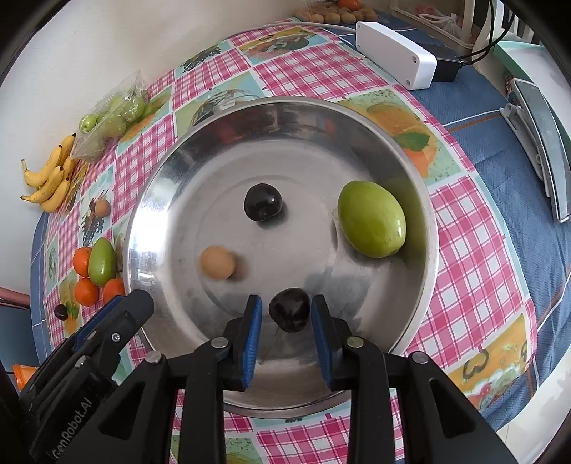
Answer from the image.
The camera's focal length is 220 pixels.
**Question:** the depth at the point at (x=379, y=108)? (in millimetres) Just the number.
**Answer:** 164

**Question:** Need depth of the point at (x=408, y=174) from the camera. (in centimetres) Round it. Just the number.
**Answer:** 11

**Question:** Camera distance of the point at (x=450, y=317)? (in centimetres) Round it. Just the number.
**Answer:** 12

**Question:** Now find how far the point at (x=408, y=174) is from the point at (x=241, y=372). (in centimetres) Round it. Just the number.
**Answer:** 13

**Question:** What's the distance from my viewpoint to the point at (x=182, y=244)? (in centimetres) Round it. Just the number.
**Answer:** 18

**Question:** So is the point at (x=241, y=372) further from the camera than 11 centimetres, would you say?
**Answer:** Nope.

